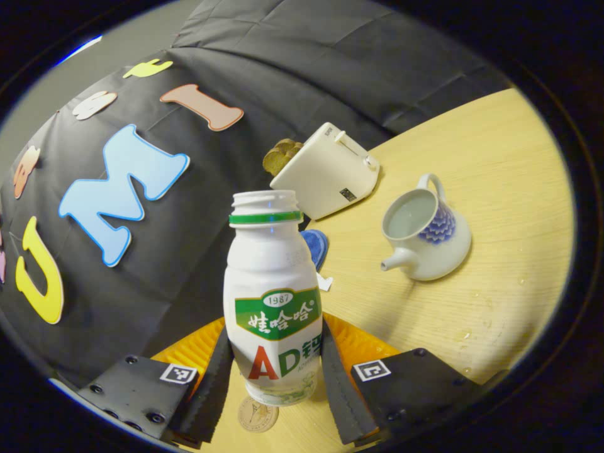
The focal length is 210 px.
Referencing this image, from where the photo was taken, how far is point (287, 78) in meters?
0.385

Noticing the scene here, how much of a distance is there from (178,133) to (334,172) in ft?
1.262

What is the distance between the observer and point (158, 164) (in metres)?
0.371

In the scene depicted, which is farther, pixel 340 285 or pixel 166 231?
pixel 166 231

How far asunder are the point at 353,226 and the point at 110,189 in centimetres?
56.3

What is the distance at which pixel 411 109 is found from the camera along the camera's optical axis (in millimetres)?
470

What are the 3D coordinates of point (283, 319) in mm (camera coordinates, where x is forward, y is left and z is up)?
(81, 7, -47)

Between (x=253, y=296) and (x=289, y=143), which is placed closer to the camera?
(x=253, y=296)

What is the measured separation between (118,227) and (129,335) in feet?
1.029

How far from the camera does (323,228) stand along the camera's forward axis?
0.445 meters

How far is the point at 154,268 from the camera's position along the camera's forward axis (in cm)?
35.4

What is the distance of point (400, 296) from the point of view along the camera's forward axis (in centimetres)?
18.4

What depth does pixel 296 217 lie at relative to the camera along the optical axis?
92 millimetres

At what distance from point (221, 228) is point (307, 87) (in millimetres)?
465

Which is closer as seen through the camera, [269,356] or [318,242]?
[269,356]

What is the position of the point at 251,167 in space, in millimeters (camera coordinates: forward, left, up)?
(443, 114, 160)

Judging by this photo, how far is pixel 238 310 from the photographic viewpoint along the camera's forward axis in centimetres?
8.3
